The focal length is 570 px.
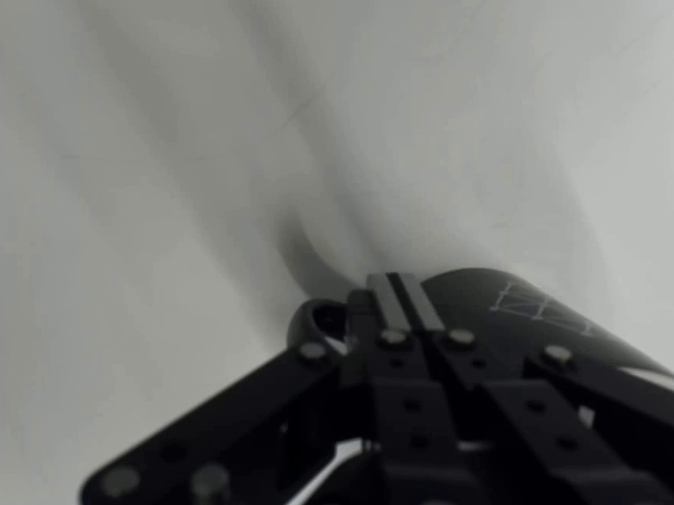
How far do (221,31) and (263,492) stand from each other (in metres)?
0.17

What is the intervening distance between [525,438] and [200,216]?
0.526 feet

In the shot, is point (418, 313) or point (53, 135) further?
point (53, 135)

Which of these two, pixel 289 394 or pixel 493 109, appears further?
pixel 493 109

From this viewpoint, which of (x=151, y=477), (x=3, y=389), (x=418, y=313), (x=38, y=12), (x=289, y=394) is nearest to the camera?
(x=151, y=477)

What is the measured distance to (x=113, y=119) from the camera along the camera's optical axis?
8.38 inches

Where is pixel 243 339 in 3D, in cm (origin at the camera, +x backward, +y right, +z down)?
(-23.5, -3.9, 3.7)

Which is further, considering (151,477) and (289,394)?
(289,394)

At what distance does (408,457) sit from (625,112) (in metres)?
0.19

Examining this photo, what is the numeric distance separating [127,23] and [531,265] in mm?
184

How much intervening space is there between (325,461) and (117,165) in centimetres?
14.9

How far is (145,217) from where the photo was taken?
22.1 centimetres

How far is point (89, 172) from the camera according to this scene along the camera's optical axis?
21.6 centimetres

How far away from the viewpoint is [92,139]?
0.701ft

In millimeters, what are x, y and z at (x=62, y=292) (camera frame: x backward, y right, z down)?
(-225, -114, 17)

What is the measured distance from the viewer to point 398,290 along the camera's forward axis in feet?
0.53

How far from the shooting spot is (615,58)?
221 mm

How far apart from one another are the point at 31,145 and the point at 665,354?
0.27 metres

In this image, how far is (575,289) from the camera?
0.24m

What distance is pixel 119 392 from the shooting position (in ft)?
0.77

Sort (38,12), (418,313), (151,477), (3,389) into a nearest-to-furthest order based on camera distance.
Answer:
1. (151,477)
2. (418,313)
3. (38,12)
4. (3,389)

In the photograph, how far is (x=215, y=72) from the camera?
212mm

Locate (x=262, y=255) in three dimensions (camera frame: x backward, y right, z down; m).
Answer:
(-0.228, -0.031, 0.001)
